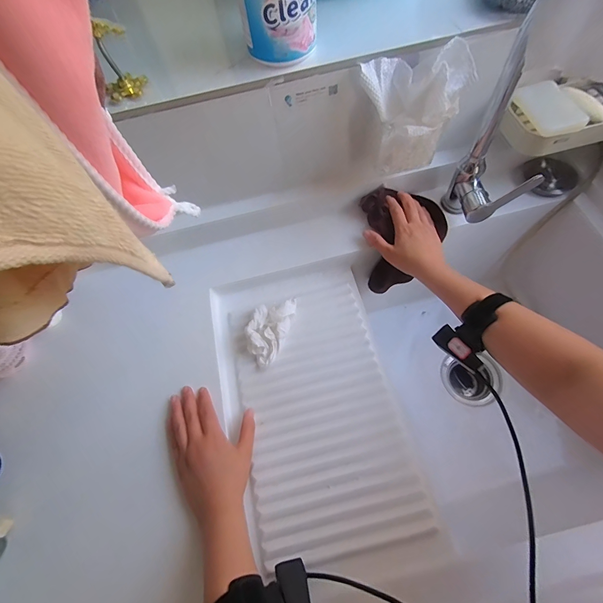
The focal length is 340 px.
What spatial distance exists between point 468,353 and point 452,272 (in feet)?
0.375

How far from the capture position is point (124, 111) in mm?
410

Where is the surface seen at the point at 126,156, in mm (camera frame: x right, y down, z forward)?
(-160, -132, 309)

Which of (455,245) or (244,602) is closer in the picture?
(244,602)

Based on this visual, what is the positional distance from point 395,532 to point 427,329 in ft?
1.316

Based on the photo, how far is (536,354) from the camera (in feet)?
1.215

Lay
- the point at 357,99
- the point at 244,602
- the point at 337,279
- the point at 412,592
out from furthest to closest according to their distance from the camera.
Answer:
1. the point at 337,279
2. the point at 357,99
3. the point at 412,592
4. the point at 244,602

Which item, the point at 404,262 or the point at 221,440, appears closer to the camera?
the point at 221,440

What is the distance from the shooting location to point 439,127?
438mm

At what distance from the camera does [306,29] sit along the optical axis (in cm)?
38.9

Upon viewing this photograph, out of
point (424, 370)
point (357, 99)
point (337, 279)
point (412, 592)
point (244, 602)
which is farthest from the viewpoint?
point (424, 370)

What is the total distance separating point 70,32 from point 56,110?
0.144 feet

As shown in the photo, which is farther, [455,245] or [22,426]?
[455,245]

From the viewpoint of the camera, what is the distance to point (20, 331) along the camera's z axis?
0.133 metres

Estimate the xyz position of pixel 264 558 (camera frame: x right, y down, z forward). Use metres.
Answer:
(-0.042, 0.296, 0.388)

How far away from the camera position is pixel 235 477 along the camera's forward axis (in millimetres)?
397

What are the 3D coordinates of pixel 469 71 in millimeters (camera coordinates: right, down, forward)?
(210, -287, 423)

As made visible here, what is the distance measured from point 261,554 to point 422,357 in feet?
1.456

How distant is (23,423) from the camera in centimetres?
48.6

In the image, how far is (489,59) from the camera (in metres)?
0.460

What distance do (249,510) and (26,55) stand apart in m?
0.462

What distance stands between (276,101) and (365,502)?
51.9cm

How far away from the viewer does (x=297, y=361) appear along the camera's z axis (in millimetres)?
496
